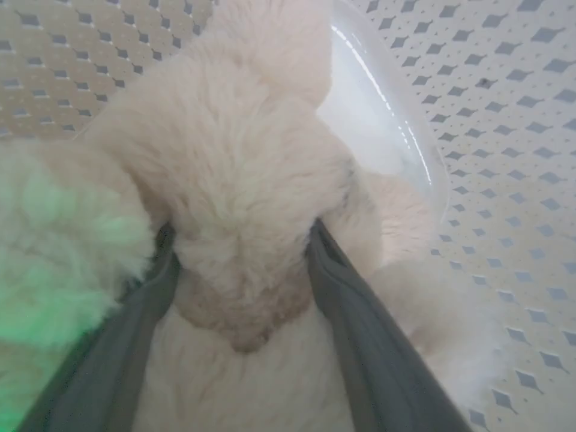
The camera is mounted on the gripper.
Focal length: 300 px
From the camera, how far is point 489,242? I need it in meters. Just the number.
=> 0.167
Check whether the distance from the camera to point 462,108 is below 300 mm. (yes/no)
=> yes
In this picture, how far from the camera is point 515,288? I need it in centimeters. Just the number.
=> 15.1
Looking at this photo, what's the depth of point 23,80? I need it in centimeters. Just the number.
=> 10.4
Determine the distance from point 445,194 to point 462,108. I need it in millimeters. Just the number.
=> 57
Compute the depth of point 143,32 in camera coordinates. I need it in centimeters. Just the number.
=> 12.7
